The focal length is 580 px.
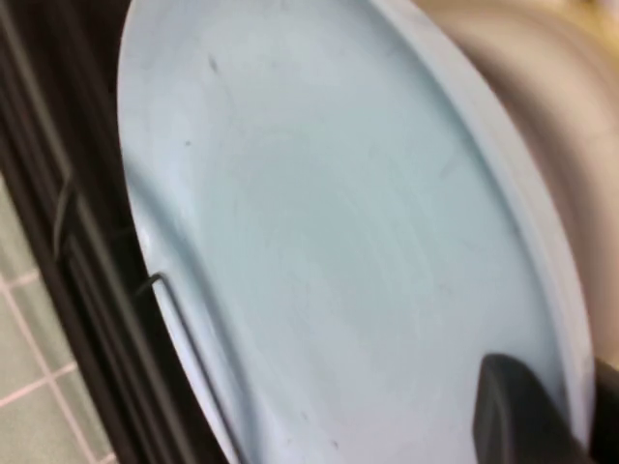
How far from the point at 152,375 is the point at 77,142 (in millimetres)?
133

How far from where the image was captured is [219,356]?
26.4 cm

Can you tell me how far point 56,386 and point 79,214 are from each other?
0.091 meters

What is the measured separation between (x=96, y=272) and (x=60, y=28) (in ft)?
0.456

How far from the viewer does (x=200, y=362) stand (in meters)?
0.271

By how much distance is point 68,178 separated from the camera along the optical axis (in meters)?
0.316

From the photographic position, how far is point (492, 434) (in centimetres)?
10.1

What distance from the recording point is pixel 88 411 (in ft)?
1.019

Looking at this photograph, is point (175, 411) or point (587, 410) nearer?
point (587, 410)

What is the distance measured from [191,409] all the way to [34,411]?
79mm

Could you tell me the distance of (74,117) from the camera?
325 millimetres

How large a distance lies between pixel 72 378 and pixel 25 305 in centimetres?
4.5

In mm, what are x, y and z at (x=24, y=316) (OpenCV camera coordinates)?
(-145, 41, 309)

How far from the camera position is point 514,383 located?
10.0 cm

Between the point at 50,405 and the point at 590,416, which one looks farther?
the point at 50,405

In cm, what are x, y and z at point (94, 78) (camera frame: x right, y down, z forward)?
(-11.8, -9.1, 33.5)

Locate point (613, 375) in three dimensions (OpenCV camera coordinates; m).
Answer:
(0.055, 0.024, 0.103)

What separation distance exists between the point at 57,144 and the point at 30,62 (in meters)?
0.046

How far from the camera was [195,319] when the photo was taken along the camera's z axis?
26.8 centimetres

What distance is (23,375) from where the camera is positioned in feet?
0.991

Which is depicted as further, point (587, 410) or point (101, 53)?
point (101, 53)
